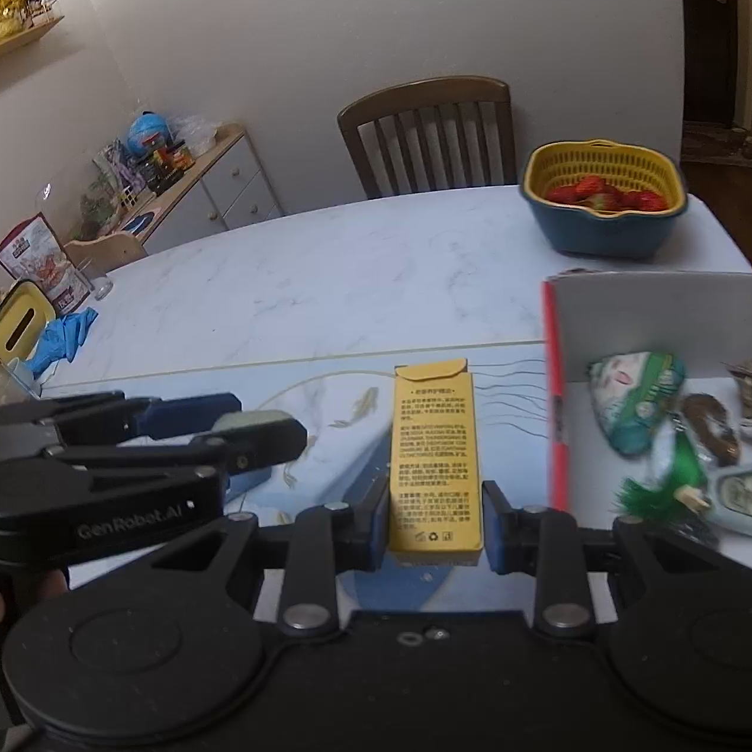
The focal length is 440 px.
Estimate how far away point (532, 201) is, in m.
0.40
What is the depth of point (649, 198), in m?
0.40
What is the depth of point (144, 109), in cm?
95.2
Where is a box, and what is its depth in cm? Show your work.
Position in the image: (436, 475)
Endpoints: (391, 460), (477, 461)
Size in pixels = √((477 − 391)² + (461 − 460)²) = 86 px
Real size ≈ 2.7 cm
Distance = focal length × real size ÷ size in pixels = 440 × 2.7 ÷ 86 = 13.8 cm
